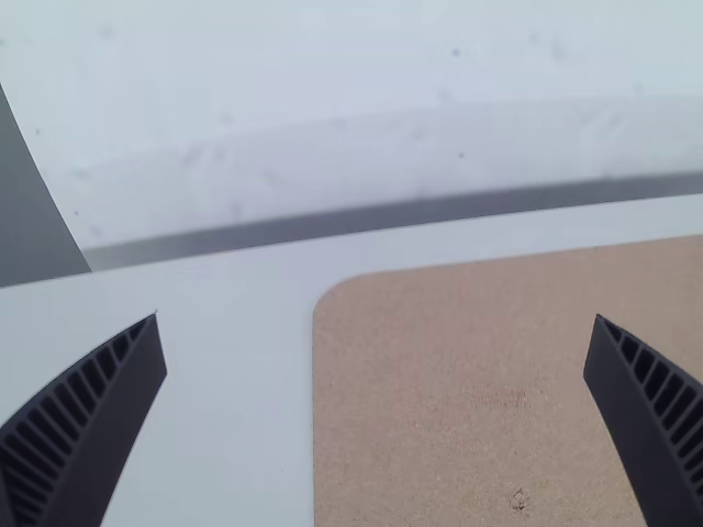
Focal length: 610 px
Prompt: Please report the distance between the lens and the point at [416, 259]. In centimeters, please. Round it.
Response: 46 cm.

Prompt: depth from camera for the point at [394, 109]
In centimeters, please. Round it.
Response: 70 cm.

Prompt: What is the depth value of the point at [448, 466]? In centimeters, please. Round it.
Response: 35 cm.

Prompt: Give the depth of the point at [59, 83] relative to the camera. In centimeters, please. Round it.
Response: 63 cm.

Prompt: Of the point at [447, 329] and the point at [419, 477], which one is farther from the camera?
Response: The point at [447, 329].

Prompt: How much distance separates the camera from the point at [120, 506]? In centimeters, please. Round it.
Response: 34 cm.

